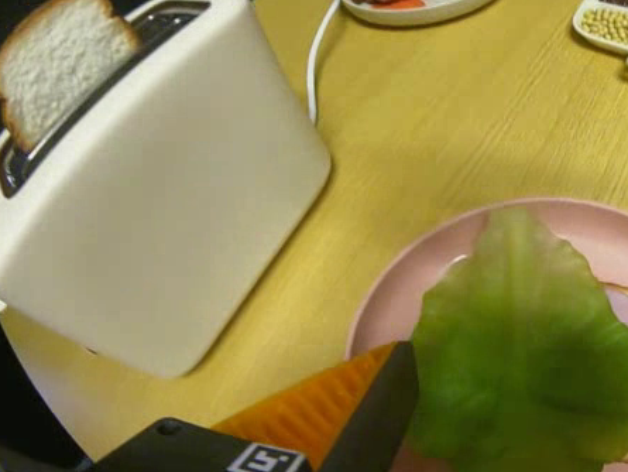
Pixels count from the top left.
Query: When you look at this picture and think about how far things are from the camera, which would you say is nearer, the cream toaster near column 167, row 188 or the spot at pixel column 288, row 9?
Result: It's the cream toaster near column 167, row 188.
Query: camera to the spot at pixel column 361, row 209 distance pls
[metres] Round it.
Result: About 0.32 m from the camera.
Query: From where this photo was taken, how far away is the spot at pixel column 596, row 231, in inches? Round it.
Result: About 9 in.
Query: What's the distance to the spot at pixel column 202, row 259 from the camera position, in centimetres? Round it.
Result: 26 cm or so.
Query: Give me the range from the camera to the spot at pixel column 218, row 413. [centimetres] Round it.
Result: 27 cm.
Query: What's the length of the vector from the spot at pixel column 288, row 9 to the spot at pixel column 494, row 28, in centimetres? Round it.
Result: Roughly 29 cm in a straight line.
